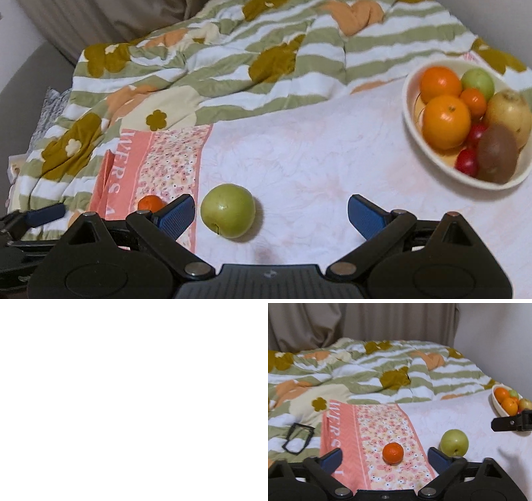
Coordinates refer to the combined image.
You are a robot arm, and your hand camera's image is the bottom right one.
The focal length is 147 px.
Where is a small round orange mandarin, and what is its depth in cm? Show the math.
Position in the image: (392, 453)
Edges: (393, 442), (393, 465)
Apparent size = 465 − 442 = 23 px
Real size ≈ 3.9 cm
Depth = focal length × real size ÷ apparent size = 147 × 3.9 ÷ 23 = 24.9 cm
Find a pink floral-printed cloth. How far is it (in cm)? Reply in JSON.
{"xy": [385, 428], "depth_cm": 29.6}
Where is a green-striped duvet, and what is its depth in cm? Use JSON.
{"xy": [346, 373], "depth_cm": 75.0}
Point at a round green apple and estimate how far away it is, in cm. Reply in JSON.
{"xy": [454, 443], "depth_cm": 22.5}
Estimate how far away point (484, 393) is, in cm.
40.7
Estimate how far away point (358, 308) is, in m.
0.954
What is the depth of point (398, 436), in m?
0.284
